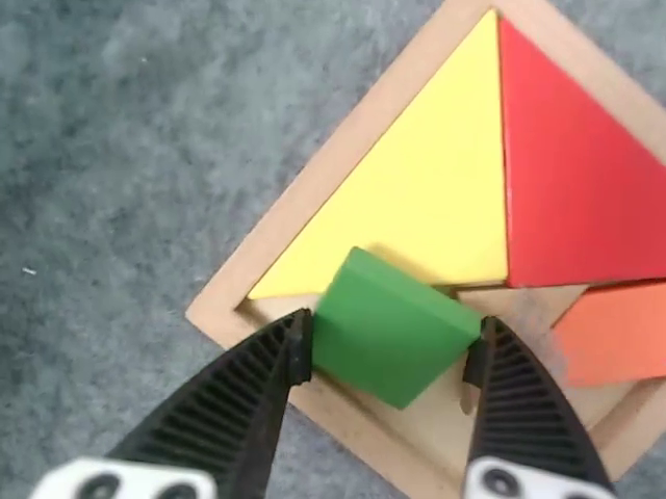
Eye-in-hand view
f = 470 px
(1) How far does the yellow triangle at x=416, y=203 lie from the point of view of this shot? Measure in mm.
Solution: about 118 mm
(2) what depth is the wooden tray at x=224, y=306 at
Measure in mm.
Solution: about 118 mm
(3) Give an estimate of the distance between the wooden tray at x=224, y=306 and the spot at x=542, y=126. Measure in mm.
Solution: about 90 mm
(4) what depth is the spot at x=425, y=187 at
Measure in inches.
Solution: about 4.6 in
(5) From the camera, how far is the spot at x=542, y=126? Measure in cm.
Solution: about 11.5 cm
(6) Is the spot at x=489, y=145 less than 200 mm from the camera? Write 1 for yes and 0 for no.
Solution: 1
